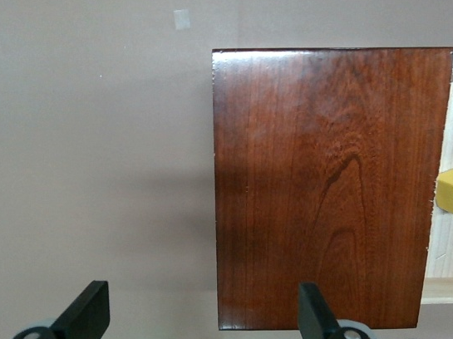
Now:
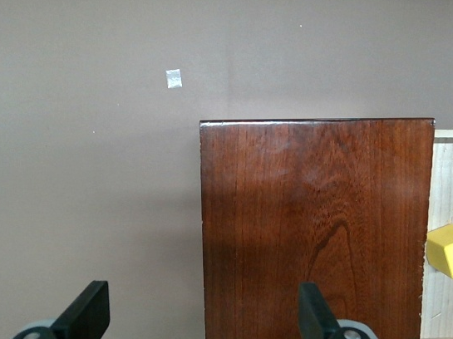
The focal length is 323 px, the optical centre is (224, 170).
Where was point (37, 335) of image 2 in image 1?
on the gripper
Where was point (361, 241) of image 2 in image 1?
[373, 175]
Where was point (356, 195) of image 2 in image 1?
[369, 128]
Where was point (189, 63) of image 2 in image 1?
[198, 3]
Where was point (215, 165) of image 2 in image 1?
[228, 96]
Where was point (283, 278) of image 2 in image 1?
[293, 211]
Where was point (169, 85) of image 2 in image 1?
[178, 27]
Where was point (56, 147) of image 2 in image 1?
[63, 92]
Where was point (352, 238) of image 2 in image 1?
[363, 172]
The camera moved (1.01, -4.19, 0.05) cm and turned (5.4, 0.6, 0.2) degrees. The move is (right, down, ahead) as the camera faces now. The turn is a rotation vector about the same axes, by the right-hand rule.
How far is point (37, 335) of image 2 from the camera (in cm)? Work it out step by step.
Same point in image 1: it moves with the camera, so can't triangulate
Estimated depth ~ 10.8 cm
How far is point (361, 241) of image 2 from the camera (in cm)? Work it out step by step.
Same point in image 1: (373, 175)
Lens distortion: small
Without the rotation = (373, 175) rotated by (-5.4, -0.6, -0.2) degrees = (370, 205)
Disparity in y = 205 - 241 = -36 px
Pixels from centre = 205 - 170 = 35 px
Depth = (focal length * move down - pixels from centre * move ahead) / disparity = (323 * (-4.19) - 35 * 0.05) / (-36) = (-1353.37 - 1.75) / (-36) = -1355.12 / (-36) = 37.6 cm
